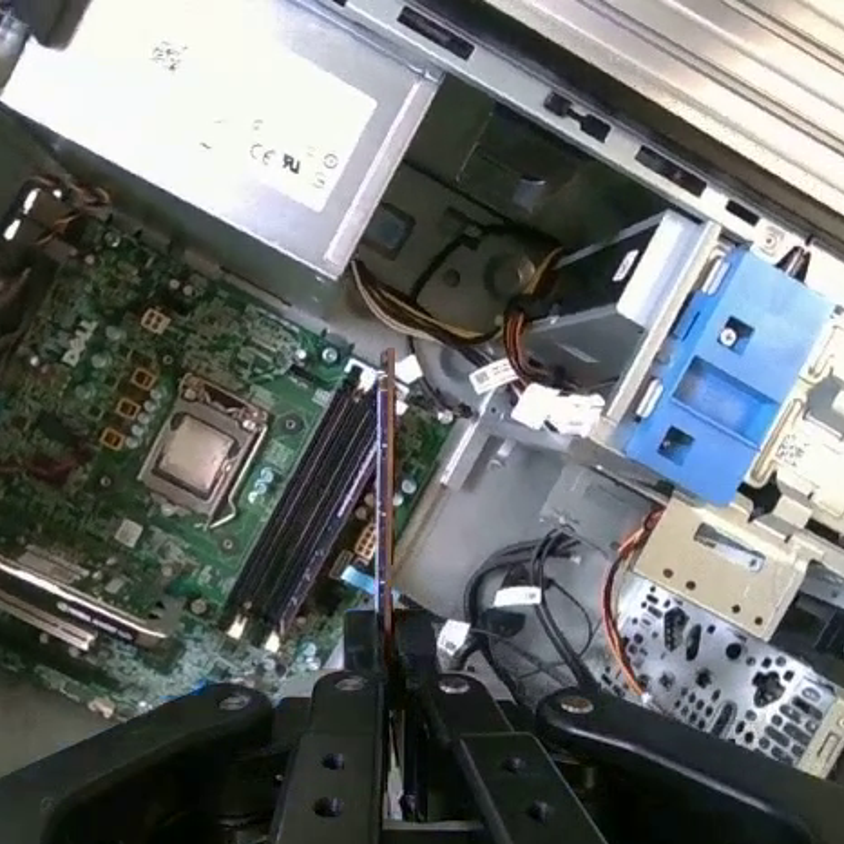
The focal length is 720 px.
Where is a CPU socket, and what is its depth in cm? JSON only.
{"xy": [211, 435], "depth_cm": 38.8}
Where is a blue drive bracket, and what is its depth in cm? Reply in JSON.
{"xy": [738, 348], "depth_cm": 24.9}
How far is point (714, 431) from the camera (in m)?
0.25
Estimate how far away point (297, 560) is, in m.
0.39
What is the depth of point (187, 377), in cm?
38.5
